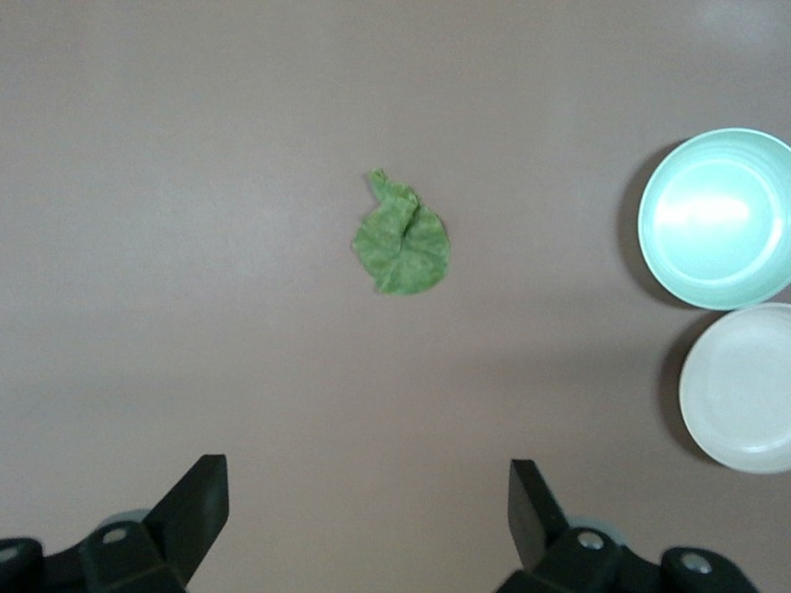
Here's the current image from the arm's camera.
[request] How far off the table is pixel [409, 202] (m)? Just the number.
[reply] 0.018
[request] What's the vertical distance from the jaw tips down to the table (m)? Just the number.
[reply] 0.407
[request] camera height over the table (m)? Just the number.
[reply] 0.564
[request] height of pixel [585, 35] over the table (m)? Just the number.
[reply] 0.000
